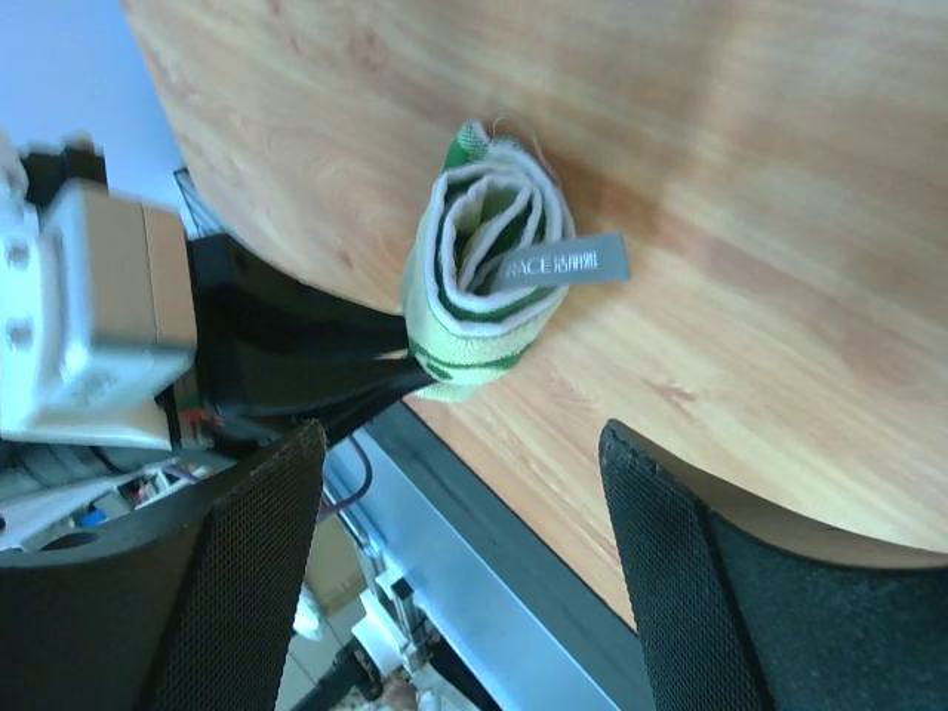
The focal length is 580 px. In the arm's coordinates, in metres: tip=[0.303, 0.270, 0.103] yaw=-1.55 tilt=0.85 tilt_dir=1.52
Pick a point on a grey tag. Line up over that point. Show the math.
Grey tag: at (587, 259)
Where the gripper would land: (667, 285)
Offset right in the image ≈ -0.009 m
Offset up in the image ≈ 0.023 m
Image right, in the arm's axes = (cos(yaw), sin(yaw)) = (cos(-1.55), sin(-1.55)) = (0.021, -1.000)
Image up, in the arm's axes = (-sin(yaw), cos(yaw)) = (1.000, 0.021)
Move = offset right · image right + offset up · image up = -0.009 · (0.021, -1.000) + 0.023 · (1.000, 0.021) = (0.023, 0.009) m
New position = tip + move = (0.303, 0.270) + (0.023, 0.009) = (0.326, 0.279) m
Distance to move = √(0.023² + 0.009²) = 0.025 m
Lined up to begin with (within 0.02 m)? 0.025 ≥ 0.02, so no
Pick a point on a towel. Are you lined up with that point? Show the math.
Towel: at (495, 203)
Where the gripper would land: (667, 285)
Offset right in the image ≈ -0.055 m
Offset up in the image ≈ 0.017 m
Image right, in the arm's axes = (cos(yaw), sin(yaw)) = (cos(-1.55), sin(-1.55)) = (0.021, -1.000)
Image up, in the arm's axes = (-sin(yaw), cos(yaw)) = (1.000, 0.021)
Move = offset right · image right + offset up · image up = -0.055 · (0.021, -1.000) + 0.017 · (1.000, 0.021) = (0.016, 0.055) m
New position = tip + move = (0.303, 0.270) + (0.016, 0.055) = (0.319, 0.325) m
Distance to move = √(0.016² + 0.055²) = 0.057 m
Lined up (within 0.02 m)? 0.057 ≥ 0.02, so no
